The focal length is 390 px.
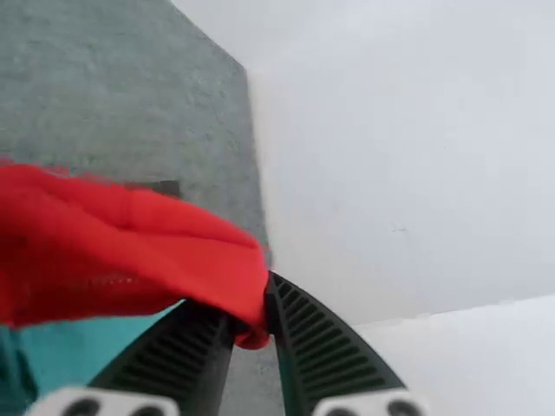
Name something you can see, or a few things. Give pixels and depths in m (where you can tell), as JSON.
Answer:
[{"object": "red shirt", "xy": [130, 252]}, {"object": "teal cloth", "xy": [51, 355], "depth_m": 0.215}]

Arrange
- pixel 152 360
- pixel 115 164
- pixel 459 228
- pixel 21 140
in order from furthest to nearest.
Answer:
pixel 459 228 > pixel 115 164 > pixel 21 140 > pixel 152 360

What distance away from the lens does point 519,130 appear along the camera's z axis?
1.301 feet

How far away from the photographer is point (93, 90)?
348 mm

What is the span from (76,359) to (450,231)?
358 mm

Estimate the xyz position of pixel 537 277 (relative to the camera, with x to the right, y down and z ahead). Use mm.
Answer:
(240, 66, 374)

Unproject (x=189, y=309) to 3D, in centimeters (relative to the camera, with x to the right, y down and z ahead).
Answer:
(-2.7, 2.8, 10.9)

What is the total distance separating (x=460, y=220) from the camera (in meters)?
0.414

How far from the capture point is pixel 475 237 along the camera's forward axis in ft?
1.328

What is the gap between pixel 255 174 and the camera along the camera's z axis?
1.815 feet

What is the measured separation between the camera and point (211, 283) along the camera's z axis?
0.111 m

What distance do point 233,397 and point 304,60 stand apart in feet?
1.407

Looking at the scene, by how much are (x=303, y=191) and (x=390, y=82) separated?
0.556 feet

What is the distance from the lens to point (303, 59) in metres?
0.543

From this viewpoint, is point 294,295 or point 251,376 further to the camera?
point 251,376

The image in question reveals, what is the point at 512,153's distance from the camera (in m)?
0.397

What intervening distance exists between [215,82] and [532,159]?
15.20 inches

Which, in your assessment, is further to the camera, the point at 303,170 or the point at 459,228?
the point at 303,170
